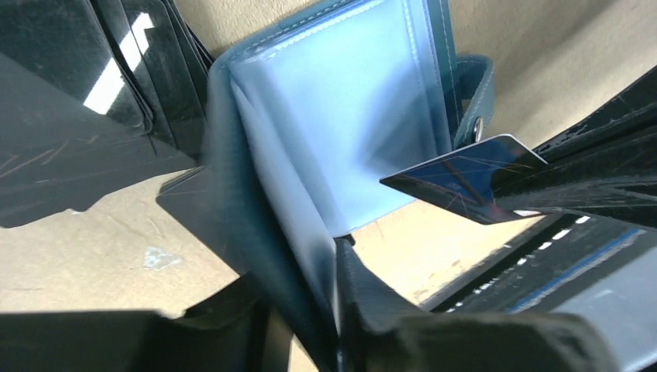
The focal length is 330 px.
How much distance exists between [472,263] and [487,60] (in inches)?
6.32

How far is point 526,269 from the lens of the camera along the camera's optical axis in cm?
26.3

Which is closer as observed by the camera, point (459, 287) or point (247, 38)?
point (247, 38)

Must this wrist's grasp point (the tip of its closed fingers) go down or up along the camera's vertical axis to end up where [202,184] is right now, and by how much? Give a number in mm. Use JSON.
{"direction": "up", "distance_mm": 26}

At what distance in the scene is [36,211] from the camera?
11.4 cm

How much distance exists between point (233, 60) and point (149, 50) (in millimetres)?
27

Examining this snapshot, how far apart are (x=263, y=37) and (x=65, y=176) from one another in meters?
0.078

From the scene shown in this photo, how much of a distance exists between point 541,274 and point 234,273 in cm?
24.7

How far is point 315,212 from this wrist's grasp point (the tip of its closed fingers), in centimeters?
1.4

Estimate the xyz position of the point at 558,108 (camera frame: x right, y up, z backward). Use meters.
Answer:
(0.117, 0.042, -0.171)

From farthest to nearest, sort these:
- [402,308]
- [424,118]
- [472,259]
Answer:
[472,259], [424,118], [402,308]

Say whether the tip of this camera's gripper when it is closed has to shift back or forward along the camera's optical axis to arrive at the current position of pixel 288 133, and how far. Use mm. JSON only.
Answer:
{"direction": "back", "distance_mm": 18}

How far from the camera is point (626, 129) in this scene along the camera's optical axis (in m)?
0.093

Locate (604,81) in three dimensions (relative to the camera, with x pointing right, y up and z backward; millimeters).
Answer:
(139, 55, -169)

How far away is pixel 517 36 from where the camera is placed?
0.139m

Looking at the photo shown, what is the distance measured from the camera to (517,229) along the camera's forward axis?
0.231 metres

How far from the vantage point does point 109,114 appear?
95 mm

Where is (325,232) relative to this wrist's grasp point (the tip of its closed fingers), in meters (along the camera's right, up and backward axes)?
(0.004, 0.004, -0.006)

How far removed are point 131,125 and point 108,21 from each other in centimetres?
2.9

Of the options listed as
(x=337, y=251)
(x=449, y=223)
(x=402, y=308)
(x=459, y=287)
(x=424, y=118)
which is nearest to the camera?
(x=402, y=308)

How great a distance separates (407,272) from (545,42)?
152 mm

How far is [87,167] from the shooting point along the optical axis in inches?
4.08

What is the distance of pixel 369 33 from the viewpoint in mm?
118

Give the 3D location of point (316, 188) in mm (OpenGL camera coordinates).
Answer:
(-8, 0, -148)

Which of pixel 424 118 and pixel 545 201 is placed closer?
pixel 545 201

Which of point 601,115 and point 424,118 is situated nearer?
point 601,115

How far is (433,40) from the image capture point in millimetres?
125
